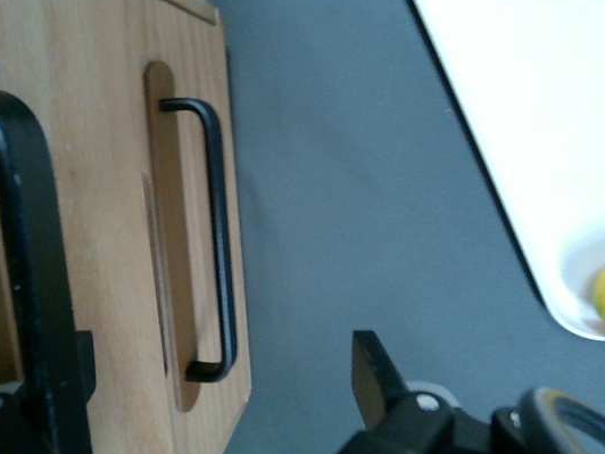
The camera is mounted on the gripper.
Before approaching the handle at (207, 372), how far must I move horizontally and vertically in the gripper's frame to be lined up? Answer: It's 14 mm to the left and 72 mm down in the gripper's frame.
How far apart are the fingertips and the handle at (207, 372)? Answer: My estimate: 126 mm.
